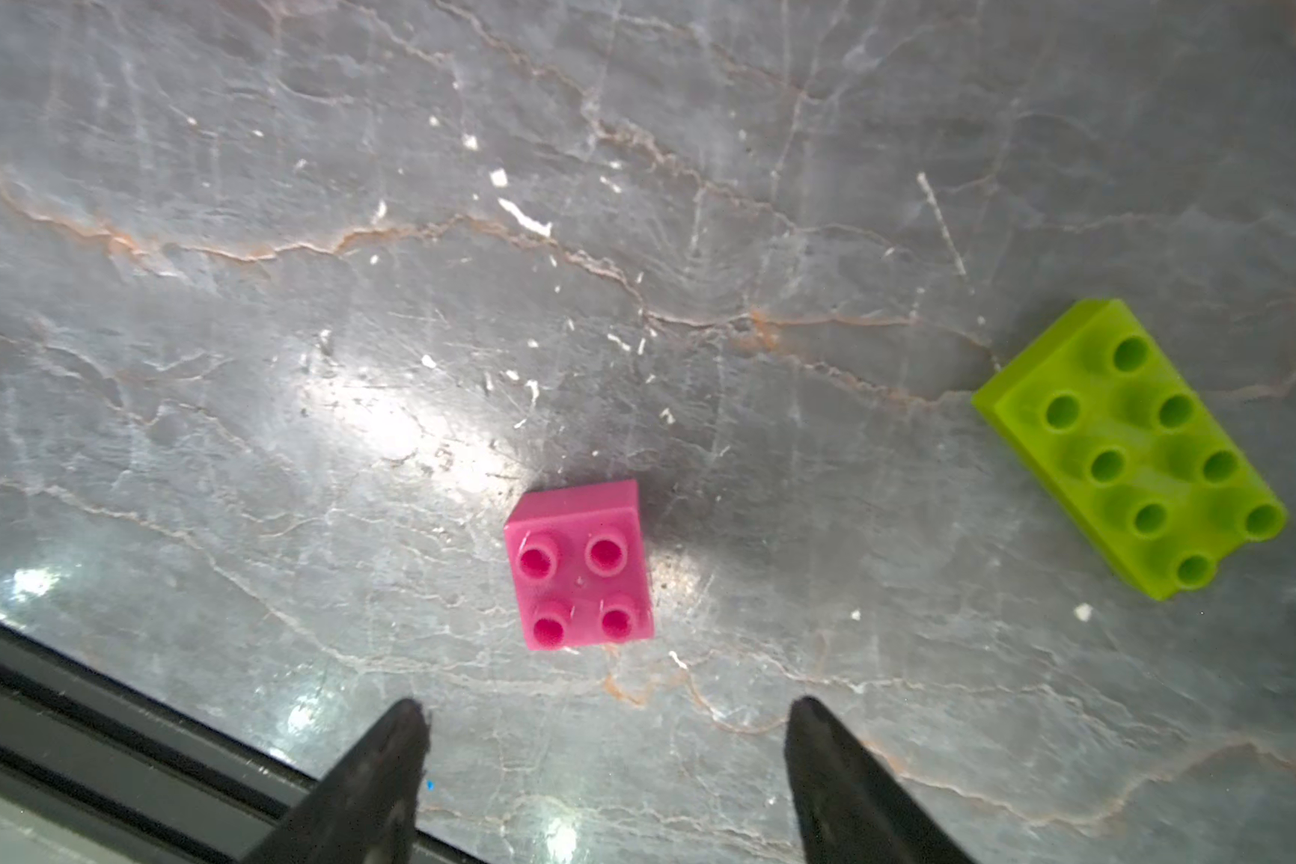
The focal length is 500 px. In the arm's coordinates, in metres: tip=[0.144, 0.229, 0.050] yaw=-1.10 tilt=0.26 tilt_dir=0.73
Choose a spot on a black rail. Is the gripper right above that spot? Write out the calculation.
Black rail: at (60, 727)
Where the gripper would land: (618, 642)
Gap right in the image ~ -0.178 m
Gap up in the image ~ -0.052 m
Image right, in the arm's axes = (cos(yaw), sin(yaw)) = (cos(-1.10), sin(-1.10)) = (0.454, -0.891)
Image up, in the arm's axes = (-sin(yaw), cos(yaw)) = (0.891, 0.454)
Move = gap right * image right + gap up * image up = -0.178 * (0.454, -0.891) + (-0.052) * (0.891, 0.454) = (-0.127, 0.135) m
Goal = tip + move = (0.144, 0.229) + (-0.127, 0.135) = (0.017, 0.364) m
Distance to move = sqrt((-0.127)**2 + 0.135**2) = 0.185 m
Lined up (within 0.02 m)? 0.185 >= 0.02, so no
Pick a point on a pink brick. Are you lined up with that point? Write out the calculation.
Pink brick: at (579, 565)
Where the gripper would land: (618, 642)
Gap right in the image ~ -0.009 m
Gap up in the image ~ 0.016 m
Image right, in the arm's axes = (cos(yaw), sin(yaw)) = (cos(-1.10), sin(-1.10)) = (0.454, -0.891)
Image up, in the arm's axes = (-sin(yaw), cos(yaw)) = (0.891, 0.454)
Move = gap right * image right + gap up * image up = -0.009 * (0.454, -0.891) + 0.016 * (0.891, 0.454) = (0.010, 0.015) m
Goal = tip + move = (0.144, 0.229) + (0.010, 0.015) = (0.154, 0.244) m
Distance to move = sqrt(0.010**2 + 0.015**2) = 0.018 m
Lined up (within 0.02 m)? 0.018 < 0.02, so yes
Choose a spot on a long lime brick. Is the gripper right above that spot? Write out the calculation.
Long lime brick: at (1129, 446)
Where the gripper would land: (618, 642)
Gap right in the image ~ 0.113 m
Gap up in the image ~ 0.043 m
Image right, in the arm's axes = (cos(yaw), sin(yaw)) = (cos(-1.10), sin(-1.10)) = (0.454, -0.891)
Image up, in the arm's axes = (-sin(yaw), cos(yaw)) = (0.891, 0.454)
Move = gap right * image right + gap up * image up = 0.113 * (0.454, -0.891) + 0.043 * (0.891, 0.454) = (0.090, -0.081) m
Goal = tip + move = (0.144, 0.229) + (0.090, -0.081) = (0.234, 0.148) m
Distance to move = sqrt(0.090**2 + (-0.081)**2) = 0.121 m
Lined up (within 0.02 m)? 0.121 >= 0.02, so no
